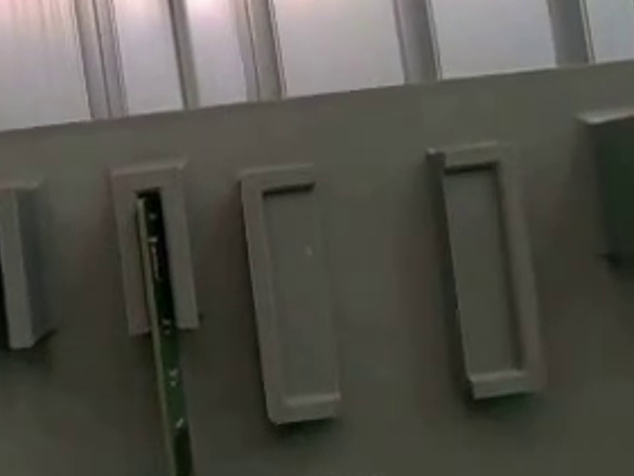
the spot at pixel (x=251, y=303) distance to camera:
0.215 meters.
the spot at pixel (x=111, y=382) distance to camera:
0.212 meters.
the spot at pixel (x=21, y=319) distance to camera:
0.187 meters.
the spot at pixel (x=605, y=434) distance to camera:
0.231 meters.
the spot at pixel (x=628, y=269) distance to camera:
0.231 meters.
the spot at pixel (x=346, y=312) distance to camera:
0.219 meters.
